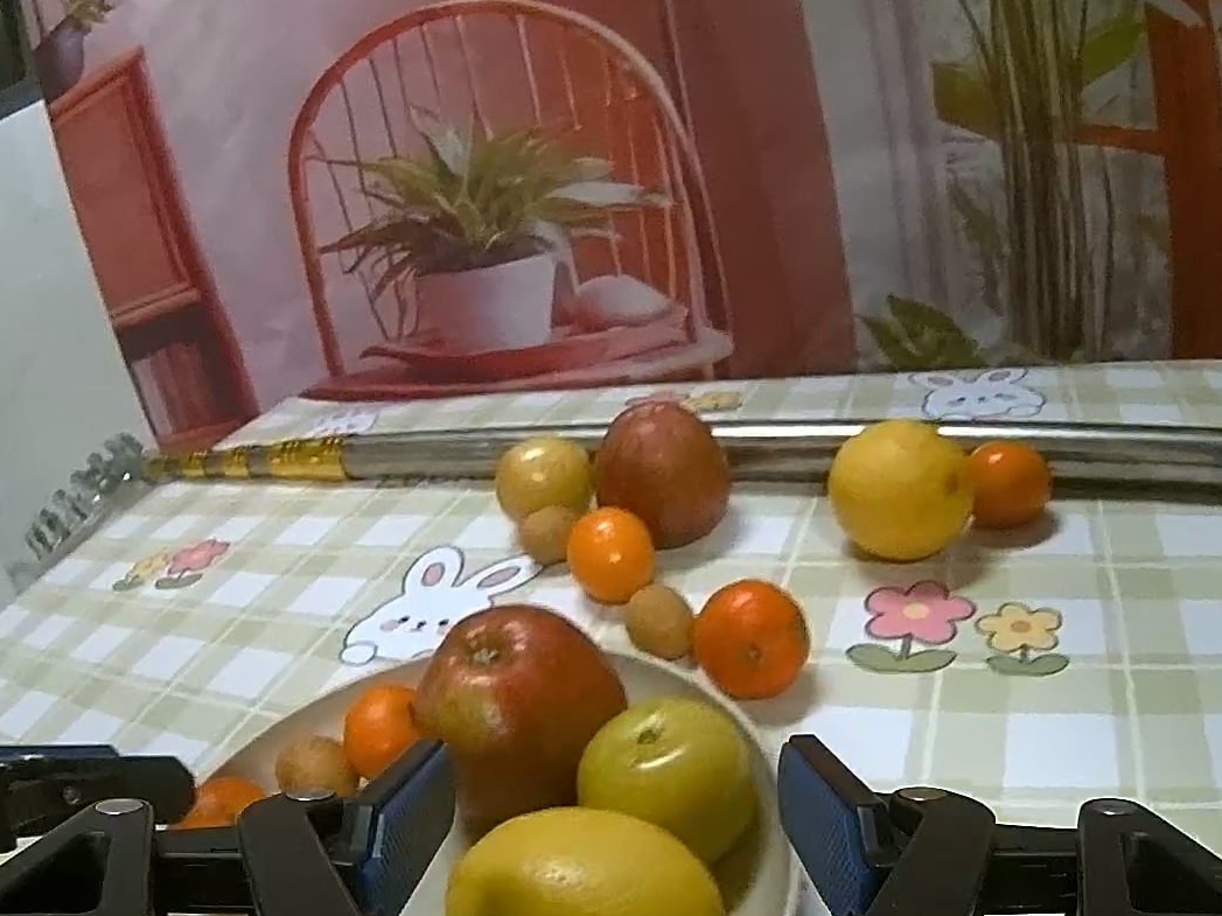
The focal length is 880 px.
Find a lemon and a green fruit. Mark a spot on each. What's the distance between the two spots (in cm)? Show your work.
Lemon: at (898, 477), depth ≈ 31.7 cm
Green fruit: at (664, 762), depth ≈ 21.4 cm
Offset in the image plane ≈ 12.4 cm
Depth offset = 31.7 - 21.4 = 10.3 cm
Total distance = √(offset in the image plane² + depth offset²) = √(12.4² + 10.3²) = 16.1 cm
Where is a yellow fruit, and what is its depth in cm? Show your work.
Pixel: (540, 473)
Edge pixels: (536, 436), (547, 507)
Size in the image = √((547 - 536)² + (507 - 436)²) = 72 px
True size ≈ 3.6 cm
Depth = focal length · true size / size in the image = 880 · 3.6 / 72 = 44.0 cm
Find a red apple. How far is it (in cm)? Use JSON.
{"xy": [515, 689], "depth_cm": 23.6}
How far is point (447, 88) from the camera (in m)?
0.697
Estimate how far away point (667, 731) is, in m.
0.220
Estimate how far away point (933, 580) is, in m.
0.326
